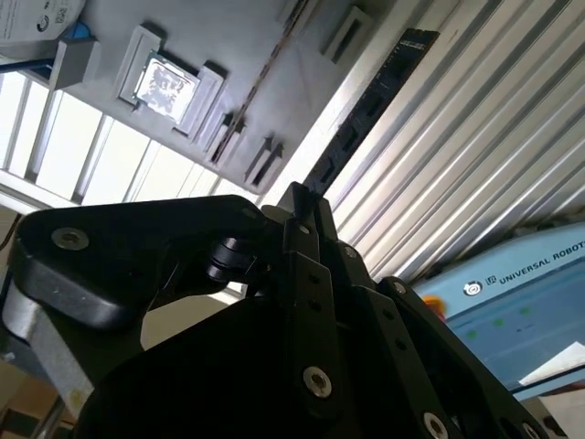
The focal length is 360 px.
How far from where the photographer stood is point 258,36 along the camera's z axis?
25.0 centimetres

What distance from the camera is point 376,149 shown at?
0.990 ft

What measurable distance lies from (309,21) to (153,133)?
0.144m

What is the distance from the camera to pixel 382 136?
0.296 metres

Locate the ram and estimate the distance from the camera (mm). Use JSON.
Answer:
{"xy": [370, 104], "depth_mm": 137}

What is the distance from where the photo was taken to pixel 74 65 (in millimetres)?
240

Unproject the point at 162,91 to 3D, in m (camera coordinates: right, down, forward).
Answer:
(-0.093, -0.091, 0.257)

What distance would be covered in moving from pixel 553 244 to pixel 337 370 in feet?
1.089

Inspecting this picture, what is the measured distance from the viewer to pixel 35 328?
2.72 inches

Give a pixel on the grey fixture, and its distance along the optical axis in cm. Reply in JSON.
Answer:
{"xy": [274, 101], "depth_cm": 27.2}

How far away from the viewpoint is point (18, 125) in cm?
28.6

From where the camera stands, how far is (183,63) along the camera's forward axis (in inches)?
10.15

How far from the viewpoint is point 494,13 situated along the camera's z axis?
9.92 inches

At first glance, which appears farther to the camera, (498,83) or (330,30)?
(498,83)

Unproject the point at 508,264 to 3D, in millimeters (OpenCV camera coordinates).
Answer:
(196, 41, 324)

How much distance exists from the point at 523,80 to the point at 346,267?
262 mm

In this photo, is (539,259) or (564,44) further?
(539,259)

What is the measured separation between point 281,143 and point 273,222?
18.3 cm

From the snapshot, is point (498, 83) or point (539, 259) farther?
point (539, 259)
